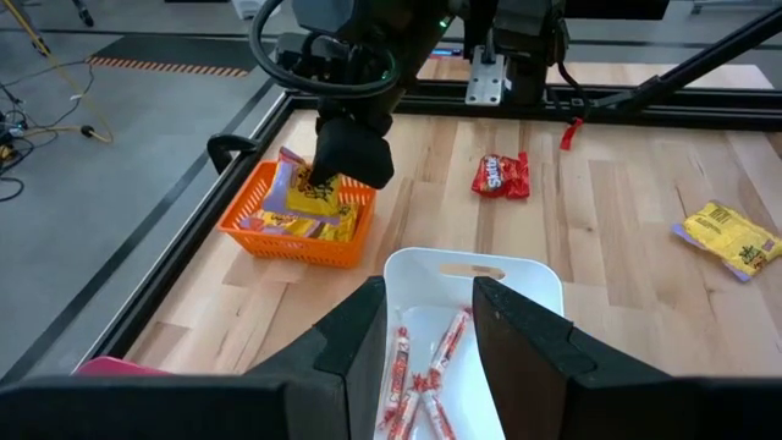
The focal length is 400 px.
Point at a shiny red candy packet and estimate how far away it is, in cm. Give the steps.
Pixel: (501, 179)
Edge pixels: (475, 176), (528, 176)
Size in pixels = 528 - 475 = 53 px
Physical size ≈ 6.4 cm
Distance = focal length * physical size / size in pixels = 400 * 6.4 / 53 = 48.3 cm
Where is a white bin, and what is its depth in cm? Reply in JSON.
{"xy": [430, 293], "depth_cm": 36.7}
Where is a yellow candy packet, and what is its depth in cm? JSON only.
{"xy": [717, 230], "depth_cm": 40.1}
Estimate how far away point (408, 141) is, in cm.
56.8
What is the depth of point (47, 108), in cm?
257.6
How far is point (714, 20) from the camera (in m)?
2.56
